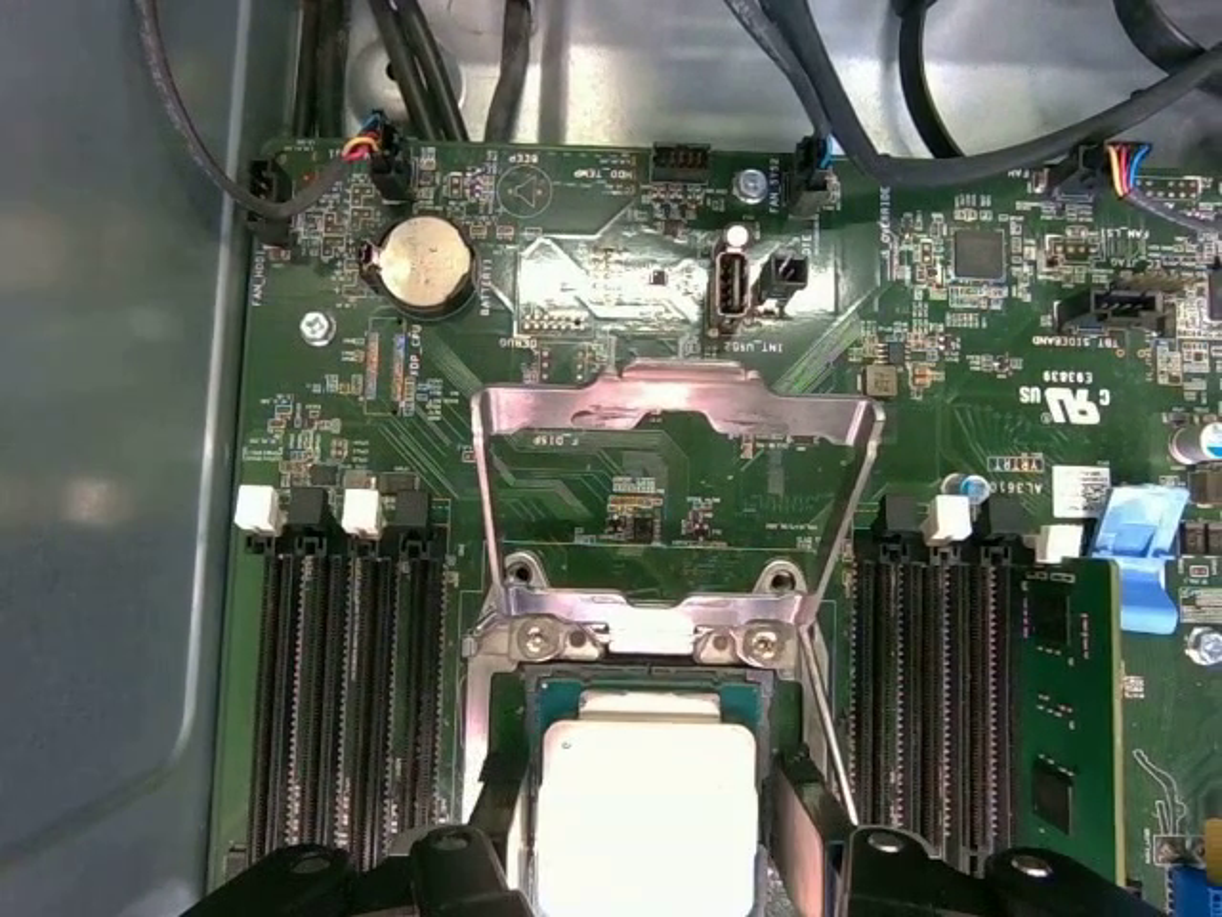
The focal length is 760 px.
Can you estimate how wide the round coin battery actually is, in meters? 0.023
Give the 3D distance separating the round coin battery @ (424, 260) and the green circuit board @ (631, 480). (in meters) 0.064
